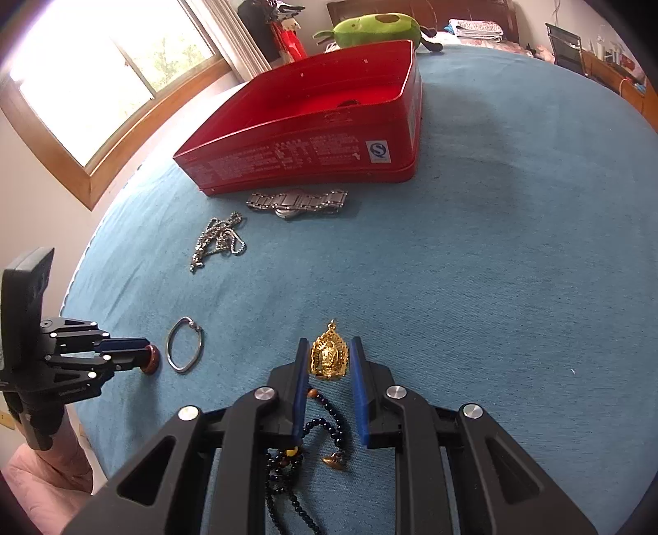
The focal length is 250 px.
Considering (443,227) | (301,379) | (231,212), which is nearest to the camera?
(301,379)

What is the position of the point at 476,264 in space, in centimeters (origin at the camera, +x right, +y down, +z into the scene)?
(8.7, -1.0, 13.1)

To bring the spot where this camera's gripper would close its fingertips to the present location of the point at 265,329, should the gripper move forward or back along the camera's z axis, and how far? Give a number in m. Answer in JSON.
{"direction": "forward", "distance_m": 0.030}

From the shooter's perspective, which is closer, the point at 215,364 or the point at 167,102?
the point at 215,364

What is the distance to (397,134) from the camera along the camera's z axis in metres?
0.143

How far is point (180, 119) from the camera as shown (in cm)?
119.7

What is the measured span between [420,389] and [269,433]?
0.082 m

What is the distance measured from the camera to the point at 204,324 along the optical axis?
17.9 cm

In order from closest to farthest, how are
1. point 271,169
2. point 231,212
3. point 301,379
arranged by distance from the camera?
point 301,379 → point 271,169 → point 231,212

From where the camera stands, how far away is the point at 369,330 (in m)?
0.137

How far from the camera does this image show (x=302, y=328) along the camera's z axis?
15.1cm

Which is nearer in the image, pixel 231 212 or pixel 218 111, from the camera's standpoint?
pixel 231 212

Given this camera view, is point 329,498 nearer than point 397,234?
Yes

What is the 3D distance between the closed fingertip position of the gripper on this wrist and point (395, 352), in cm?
3.4

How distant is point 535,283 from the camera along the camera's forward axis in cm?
11.2

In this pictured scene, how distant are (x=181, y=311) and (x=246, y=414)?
0.170 m

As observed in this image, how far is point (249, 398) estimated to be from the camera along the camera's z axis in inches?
2.84

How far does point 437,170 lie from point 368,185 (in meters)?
0.057

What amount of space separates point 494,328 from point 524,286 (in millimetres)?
33

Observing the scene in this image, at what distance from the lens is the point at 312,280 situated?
163 millimetres

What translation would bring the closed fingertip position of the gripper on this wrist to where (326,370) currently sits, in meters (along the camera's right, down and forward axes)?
(-0.002, 0.005, -0.015)

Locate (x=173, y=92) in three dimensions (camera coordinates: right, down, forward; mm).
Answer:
(-1024, -1244, 1072)

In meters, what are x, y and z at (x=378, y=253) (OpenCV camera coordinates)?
(0.031, -0.018, 0.156)

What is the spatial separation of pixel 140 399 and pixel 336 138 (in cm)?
28.0

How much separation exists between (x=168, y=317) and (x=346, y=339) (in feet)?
0.559

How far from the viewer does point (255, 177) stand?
8.58 inches

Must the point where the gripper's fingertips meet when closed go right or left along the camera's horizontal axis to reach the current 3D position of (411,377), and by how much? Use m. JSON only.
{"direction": "right", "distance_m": 0.041}
